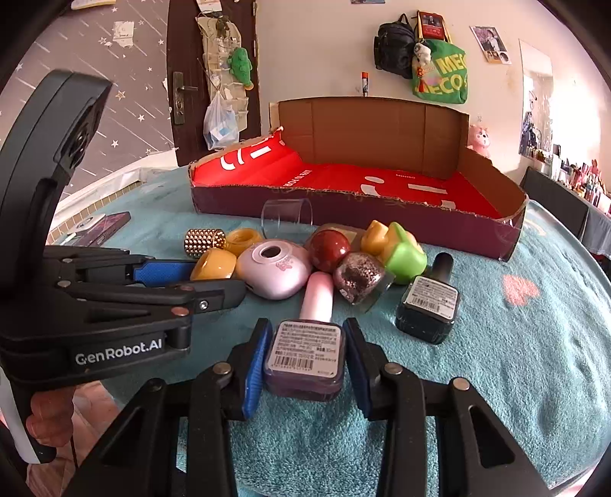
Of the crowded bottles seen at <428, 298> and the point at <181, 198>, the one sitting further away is the point at <181, 198>.
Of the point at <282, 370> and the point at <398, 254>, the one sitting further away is the point at <398, 254>.
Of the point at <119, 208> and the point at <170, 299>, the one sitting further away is the point at <119, 208>.
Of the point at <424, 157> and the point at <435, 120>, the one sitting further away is the point at <424, 157>.
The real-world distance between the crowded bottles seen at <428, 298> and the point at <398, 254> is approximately 3.3 centimeters.
